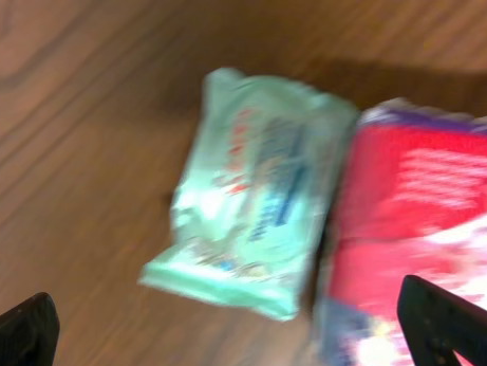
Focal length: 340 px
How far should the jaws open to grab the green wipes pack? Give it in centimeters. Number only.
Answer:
7.4
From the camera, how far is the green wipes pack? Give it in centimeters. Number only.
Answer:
16.6
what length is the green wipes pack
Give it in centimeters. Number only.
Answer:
11.5
